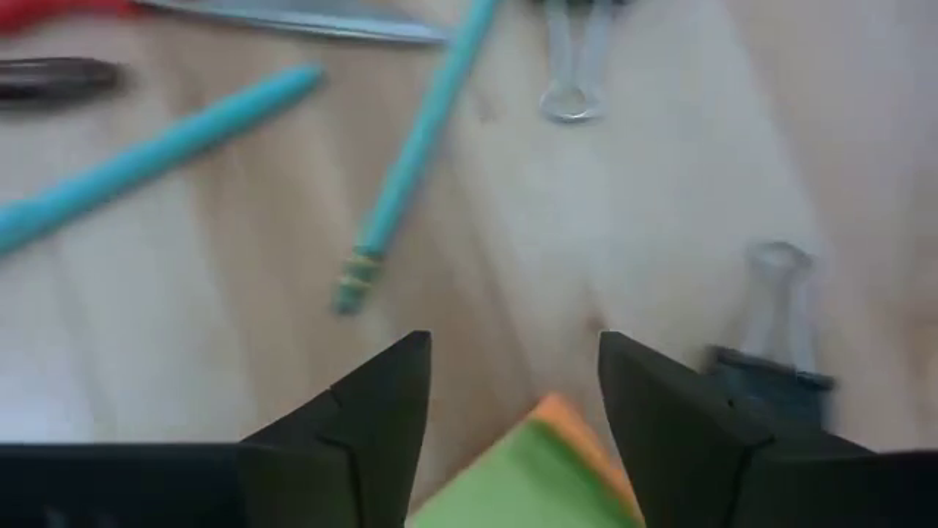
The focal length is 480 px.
**Question:** How far in front of the end effector tip, along its axis, is the light blue pencil at pixel 34,214?
**Answer:** about 4.0cm

**Question:** How far should the hand move laterally to line up with the light blue pencil at pixel 34,214?
**Answer:** 14.0cm left

